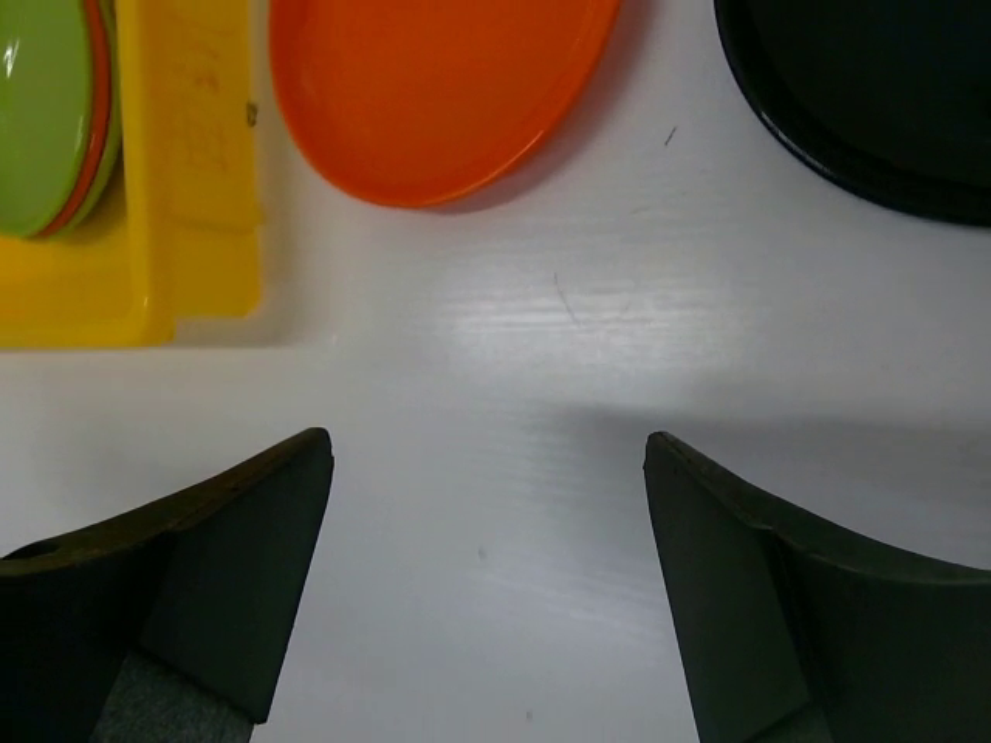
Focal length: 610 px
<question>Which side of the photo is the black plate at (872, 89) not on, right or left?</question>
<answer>left</answer>
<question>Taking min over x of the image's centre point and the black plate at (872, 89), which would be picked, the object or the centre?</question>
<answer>the centre</answer>
